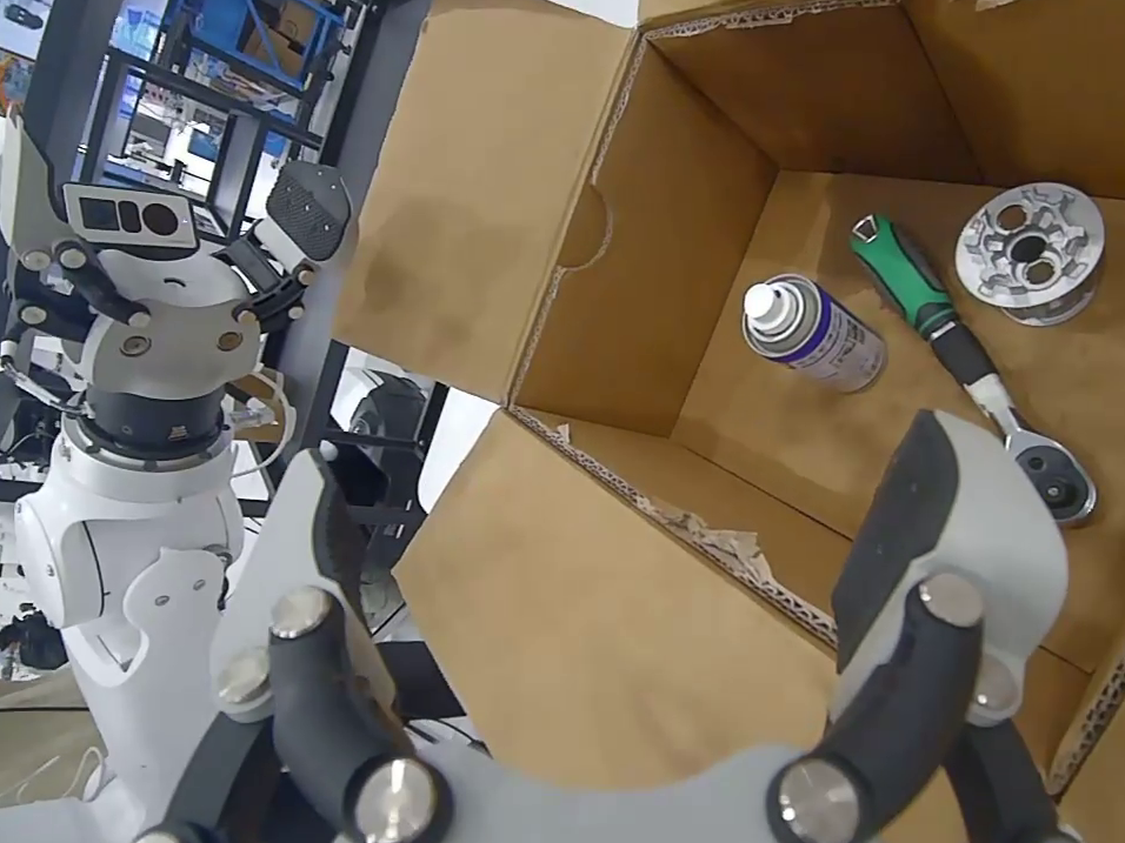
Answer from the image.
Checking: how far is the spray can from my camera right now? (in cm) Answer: 27.6 cm.
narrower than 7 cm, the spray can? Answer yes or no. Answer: Yes.
